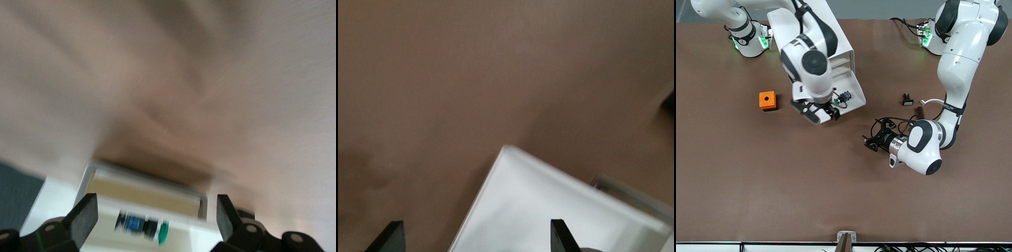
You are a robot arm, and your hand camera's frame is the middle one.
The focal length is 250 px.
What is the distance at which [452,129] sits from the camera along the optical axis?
1.142 feet

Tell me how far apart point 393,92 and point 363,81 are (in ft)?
0.135

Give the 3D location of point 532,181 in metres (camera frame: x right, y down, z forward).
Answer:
(0.037, 0.079, 0.353)

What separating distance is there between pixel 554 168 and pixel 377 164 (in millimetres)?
255

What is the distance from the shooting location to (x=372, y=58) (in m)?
0.326

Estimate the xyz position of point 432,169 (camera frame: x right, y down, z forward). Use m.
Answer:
(-0.106, 0.063, 0.350)

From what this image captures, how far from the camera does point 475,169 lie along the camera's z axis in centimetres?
35.7

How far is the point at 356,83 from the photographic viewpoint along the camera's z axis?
1.068 ft

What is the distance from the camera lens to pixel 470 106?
0.347m

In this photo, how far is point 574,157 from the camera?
0.372 m

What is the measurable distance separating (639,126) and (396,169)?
36.1 centimetres

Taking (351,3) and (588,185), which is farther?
(588,185)

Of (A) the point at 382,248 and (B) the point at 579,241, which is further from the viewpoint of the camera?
(B) the point at 579,241

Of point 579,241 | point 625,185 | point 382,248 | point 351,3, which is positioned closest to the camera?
point 382,248

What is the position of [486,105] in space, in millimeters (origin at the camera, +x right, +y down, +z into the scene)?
(-28, -29, 350)

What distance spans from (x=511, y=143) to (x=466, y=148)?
65 millimetres

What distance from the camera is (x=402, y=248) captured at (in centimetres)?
14.2

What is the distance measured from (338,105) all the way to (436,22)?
0.572 feet

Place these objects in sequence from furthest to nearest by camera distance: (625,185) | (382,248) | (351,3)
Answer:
(625,185) → (351,3) → (382,248)

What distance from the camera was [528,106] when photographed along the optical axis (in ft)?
1.170

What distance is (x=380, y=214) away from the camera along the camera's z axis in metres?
0.345

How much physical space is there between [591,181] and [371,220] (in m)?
0.330

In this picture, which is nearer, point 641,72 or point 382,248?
point 382,248
